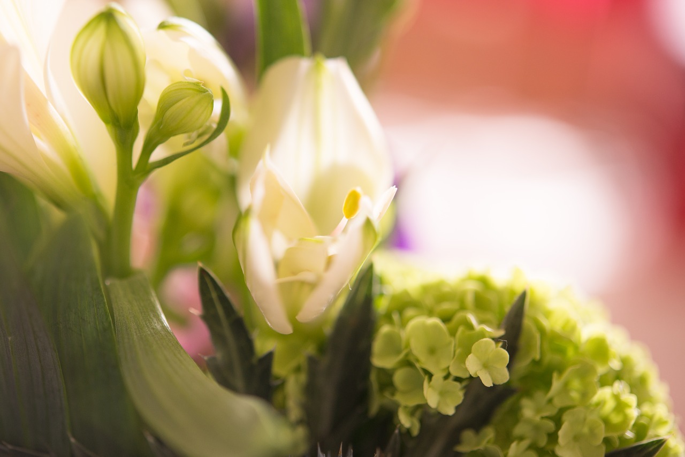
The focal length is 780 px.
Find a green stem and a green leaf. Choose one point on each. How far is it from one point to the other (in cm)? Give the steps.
Green stem: at (122, 204), depth ≈ 17.0 cm
Green leaf: at (232, 343), depth ≈ 17.6 cm
Offset in the image plane ≈ 3.9 cm
Depth offset = 17.6 - 17.0 = 0.6 cm
Distance = sqrt(offset in the image plane^2 + depth offset^2) = sqrt(3.9^2 + 0.6^2) = 3.9 cm
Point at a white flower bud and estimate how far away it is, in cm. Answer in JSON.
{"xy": [111, 66], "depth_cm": 15.5}
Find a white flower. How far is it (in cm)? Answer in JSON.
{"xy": [310, 189], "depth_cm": 19.3}
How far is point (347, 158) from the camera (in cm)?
19.2
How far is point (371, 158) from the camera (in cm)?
19.0
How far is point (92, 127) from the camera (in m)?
0.183
